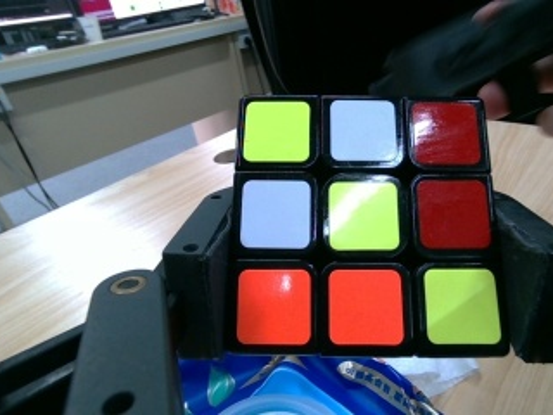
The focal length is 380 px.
What distance separates the cube from the camera? Round it.
3 in
Ignore everything else; how wide is the cube? Round it.
2 in
